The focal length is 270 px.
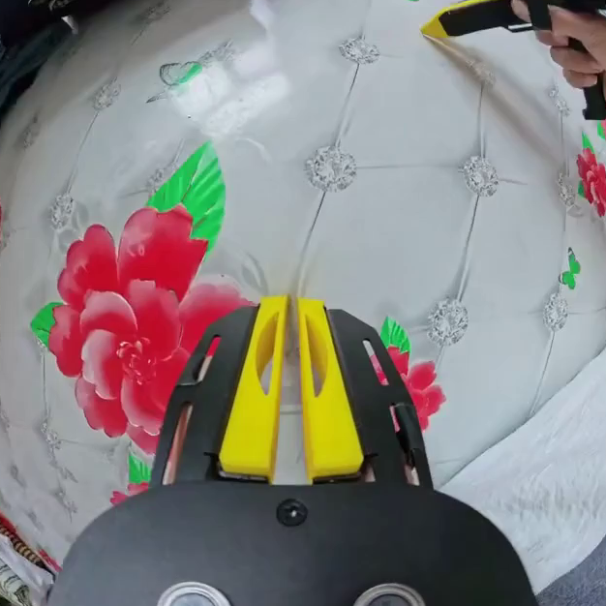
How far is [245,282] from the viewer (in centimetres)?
18.3

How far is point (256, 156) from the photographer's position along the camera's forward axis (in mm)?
176

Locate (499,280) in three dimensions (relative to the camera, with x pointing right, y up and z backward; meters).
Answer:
(0.154, 0.017, -0.180)

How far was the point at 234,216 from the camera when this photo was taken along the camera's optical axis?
0.589ft

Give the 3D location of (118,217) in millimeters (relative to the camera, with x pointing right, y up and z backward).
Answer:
(-146, 68, -180)

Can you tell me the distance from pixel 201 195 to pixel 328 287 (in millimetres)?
112

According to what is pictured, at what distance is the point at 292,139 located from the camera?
175mm

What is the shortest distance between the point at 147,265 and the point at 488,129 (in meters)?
0.298

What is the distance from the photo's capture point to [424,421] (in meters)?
0.186

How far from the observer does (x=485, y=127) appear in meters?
0.171

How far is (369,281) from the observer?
0.181 metres

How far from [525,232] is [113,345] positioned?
1.146ft

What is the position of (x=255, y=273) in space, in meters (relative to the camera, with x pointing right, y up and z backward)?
(-0.032, 0.020, -0.182)

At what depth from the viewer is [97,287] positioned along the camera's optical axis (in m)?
0.185

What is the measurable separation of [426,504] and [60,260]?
0.291 metres

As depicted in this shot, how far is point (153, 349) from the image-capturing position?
0.187 m

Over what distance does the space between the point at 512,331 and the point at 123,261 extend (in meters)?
0.314

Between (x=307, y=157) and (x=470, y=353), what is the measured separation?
0.189 meters
